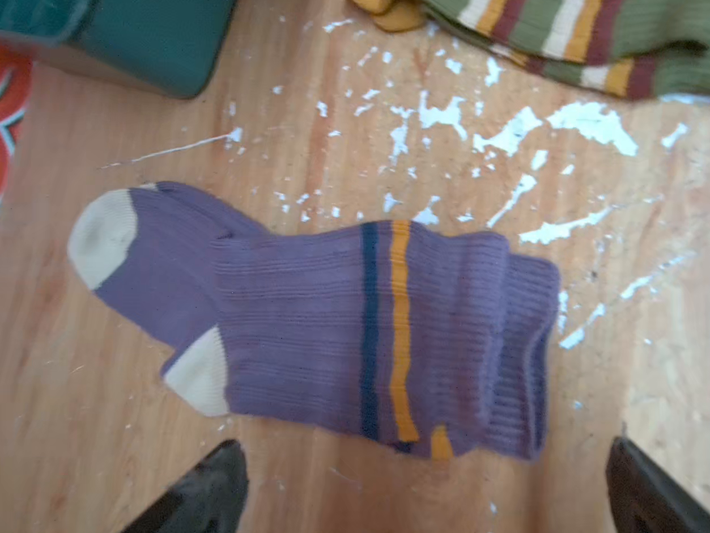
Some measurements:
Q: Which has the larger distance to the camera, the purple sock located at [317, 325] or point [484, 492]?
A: The purple sock located at [317, 325].
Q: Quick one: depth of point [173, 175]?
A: Approximately 12.6 inches.
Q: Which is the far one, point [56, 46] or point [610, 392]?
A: Point [56, 46].
